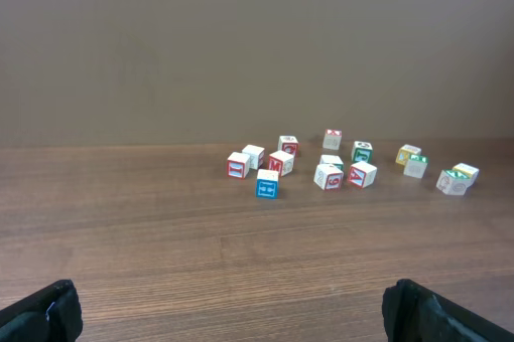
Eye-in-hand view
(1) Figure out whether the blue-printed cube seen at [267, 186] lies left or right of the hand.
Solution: right
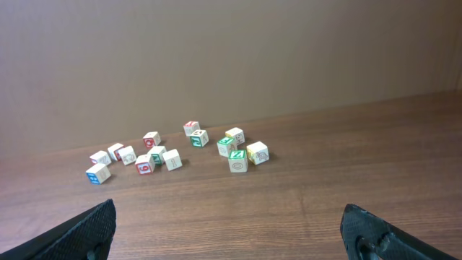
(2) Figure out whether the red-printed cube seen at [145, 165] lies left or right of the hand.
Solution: left
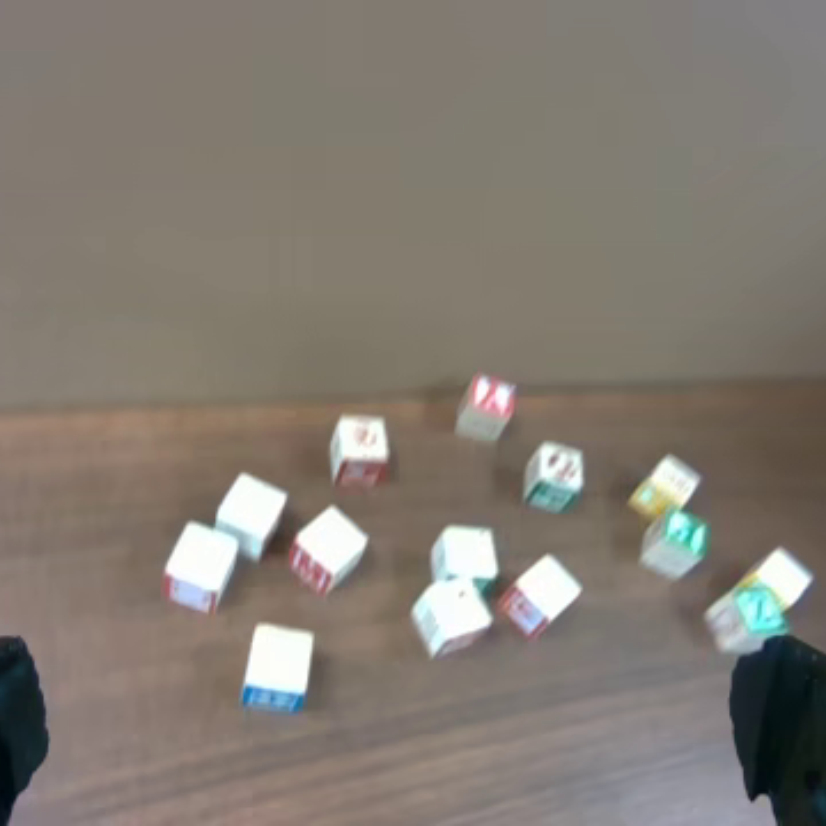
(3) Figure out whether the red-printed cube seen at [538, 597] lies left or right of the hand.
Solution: right
